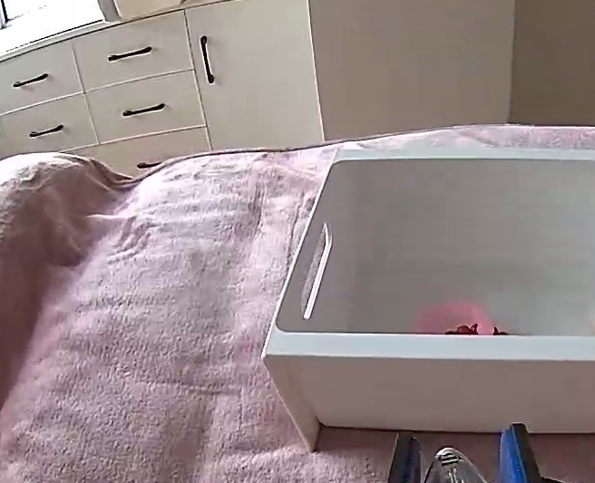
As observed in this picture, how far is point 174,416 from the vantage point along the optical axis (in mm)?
360

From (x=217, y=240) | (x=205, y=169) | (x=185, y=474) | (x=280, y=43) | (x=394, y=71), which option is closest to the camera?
(x=185, y=474)

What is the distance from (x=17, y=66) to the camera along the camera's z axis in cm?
150.2

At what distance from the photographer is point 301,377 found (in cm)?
29.7

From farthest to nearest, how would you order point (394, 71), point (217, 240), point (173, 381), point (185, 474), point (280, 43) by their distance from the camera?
point (280, 43)
point (394, 71)
point (217, 240)
point (173, 381)
point (185, 474)

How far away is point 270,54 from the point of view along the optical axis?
1.40 m

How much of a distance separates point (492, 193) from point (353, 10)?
0.73m

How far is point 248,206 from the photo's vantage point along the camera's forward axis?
544 mm

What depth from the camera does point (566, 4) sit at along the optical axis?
3.180 ft

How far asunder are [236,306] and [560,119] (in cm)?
98.9

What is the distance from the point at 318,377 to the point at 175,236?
0.26 metres

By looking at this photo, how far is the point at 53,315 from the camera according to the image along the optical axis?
0.46m

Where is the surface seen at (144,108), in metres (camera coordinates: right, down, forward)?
(-0.457, -0.385, 1.551)

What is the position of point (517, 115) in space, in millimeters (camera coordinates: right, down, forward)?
(467, -287, 1134)

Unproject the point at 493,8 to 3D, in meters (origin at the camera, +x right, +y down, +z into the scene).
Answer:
(0.339, -0.448, 0.935)

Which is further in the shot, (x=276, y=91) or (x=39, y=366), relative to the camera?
(x=276, y=91)

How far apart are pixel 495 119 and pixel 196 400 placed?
918mm

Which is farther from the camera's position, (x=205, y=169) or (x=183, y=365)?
(x=205, y=169)

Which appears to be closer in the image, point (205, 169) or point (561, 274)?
point (561, 274)

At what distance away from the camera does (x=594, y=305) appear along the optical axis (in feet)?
1.19

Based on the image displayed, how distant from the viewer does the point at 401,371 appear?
0.894ft

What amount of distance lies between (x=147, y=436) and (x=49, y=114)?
1.51 meters

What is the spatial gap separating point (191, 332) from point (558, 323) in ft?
0.89
